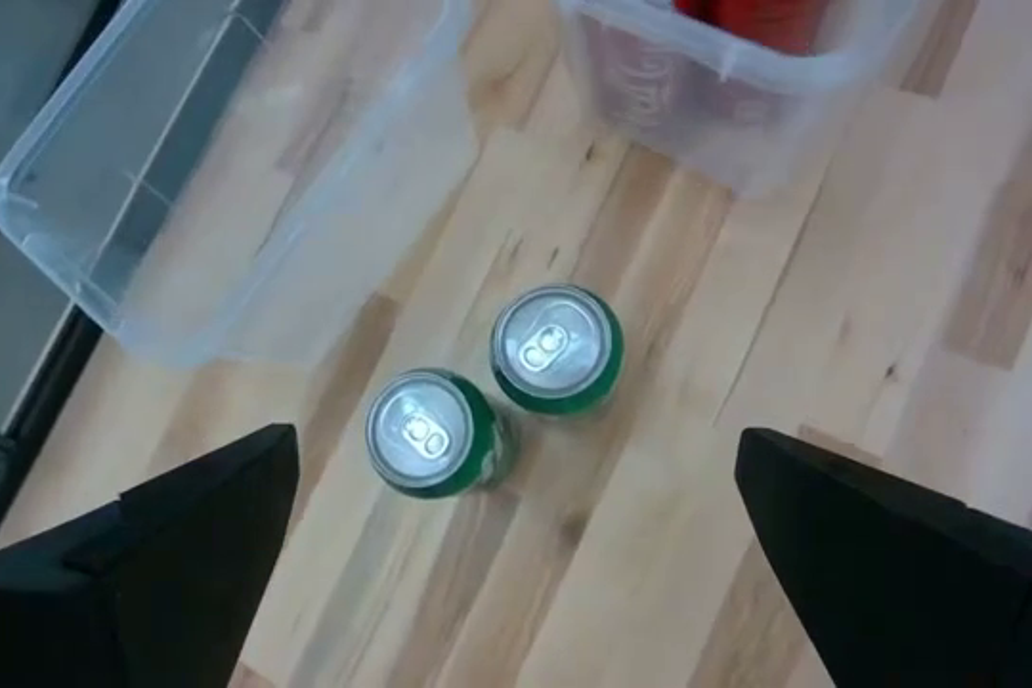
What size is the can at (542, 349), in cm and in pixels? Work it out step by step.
Physical size ≈ 6.2 cm
Endpoints: (492, 349), (623, 349)
Size in the image = 623 − 492 = 131 px
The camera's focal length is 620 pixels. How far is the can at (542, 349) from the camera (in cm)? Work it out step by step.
Distance from the camera = focal length × physical size / size in the image = 620 × 6.2 / 131 = 29.3 cm
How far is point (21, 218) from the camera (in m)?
0.346
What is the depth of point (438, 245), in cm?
44.5
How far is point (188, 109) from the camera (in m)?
0.491
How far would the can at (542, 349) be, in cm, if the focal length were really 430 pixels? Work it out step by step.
Distance from the camera = focal length × physical size / size in the image = 430 × 6.2 / 131 = 20.4 cm
